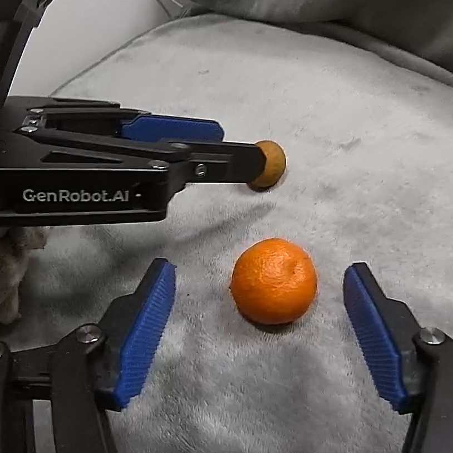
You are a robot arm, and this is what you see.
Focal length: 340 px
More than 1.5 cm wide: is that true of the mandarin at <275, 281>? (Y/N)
Y
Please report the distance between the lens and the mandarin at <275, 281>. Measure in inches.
approx. 5.2 in
